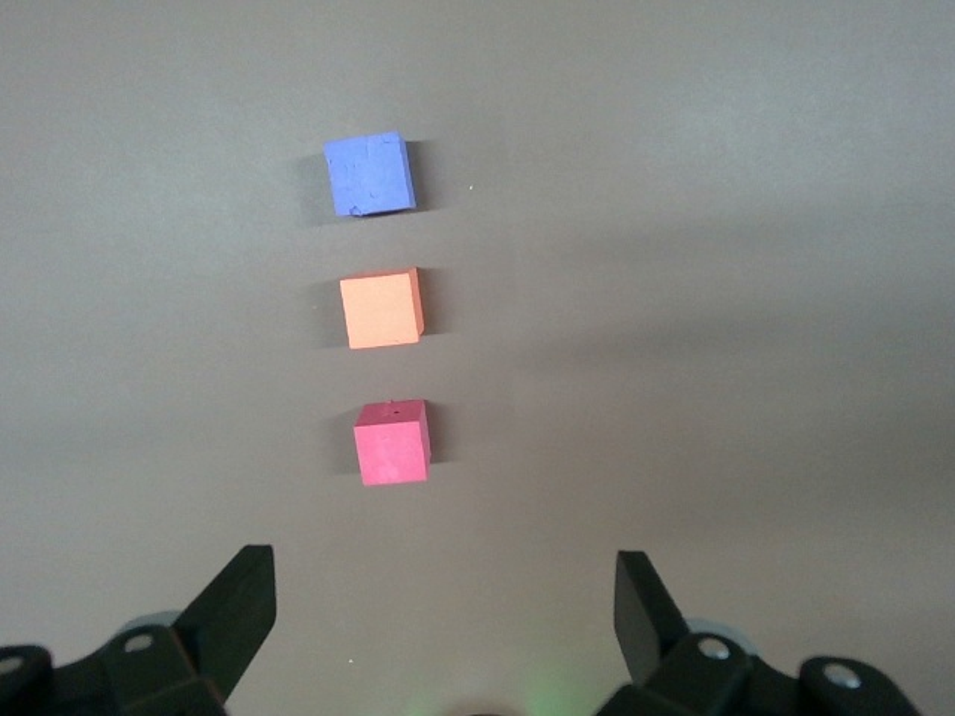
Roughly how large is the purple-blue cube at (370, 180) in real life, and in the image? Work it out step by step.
Physical size ~ 6.0 cm
Endpoints: (362, 135), (376, 212)
Size in pixels = sqrt((376 - 362)**2 + (212 - 135)**2) = 78 px
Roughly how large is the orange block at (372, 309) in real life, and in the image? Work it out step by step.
Physical size ~ 6.5 cm
Endpoints: (345, 313), (420, 304)
Size in pixels = sqrt((420 - 345)**2 + (313 - 304)**2) = 76 px
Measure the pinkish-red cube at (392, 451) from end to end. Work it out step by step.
Physical size ~ 7.8 cm
Endpoints: (387, 402), (396, 482)
Size in pixels = sqrt((396 - 387)**2 + (482 - 402)**2) = 81 px
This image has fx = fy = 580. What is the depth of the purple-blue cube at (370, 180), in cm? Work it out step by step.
Distance from the camera = focal length * physical size / size in pixels = 580 * 6.0 / 78 = 44.6 cm
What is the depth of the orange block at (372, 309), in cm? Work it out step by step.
Distance from the camera = focal length * physical size / size in pixels = 580 * 6.5 / 76 = 49.6 cm
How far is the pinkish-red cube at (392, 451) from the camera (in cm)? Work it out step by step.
Distance from the camera = focal length * physical size / size in pixels = 580 * 7.8 / 81 = 55.9 cm
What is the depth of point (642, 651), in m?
0.128
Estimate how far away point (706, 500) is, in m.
0.612
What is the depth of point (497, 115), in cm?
51.0
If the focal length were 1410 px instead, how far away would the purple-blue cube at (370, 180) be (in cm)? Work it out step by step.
Distance from the camera = focal length * physical size / size in pixels = 1410 * 6.0 / 78 = 108.5 cm
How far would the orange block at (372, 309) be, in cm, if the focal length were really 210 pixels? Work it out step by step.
Distance from the camera = focal length * physical size / size in pixels = 210 * 6.5 / 76 = 18.0 cm
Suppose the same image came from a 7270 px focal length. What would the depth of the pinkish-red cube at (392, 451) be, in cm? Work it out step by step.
Distance from the camera = focal length * physical size / size in pixels = 7270 * 7.8 / 81 = 700.1 cm
